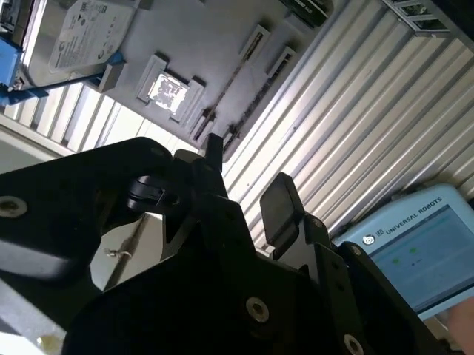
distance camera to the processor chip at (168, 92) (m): 0.326
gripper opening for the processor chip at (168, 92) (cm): 3.7
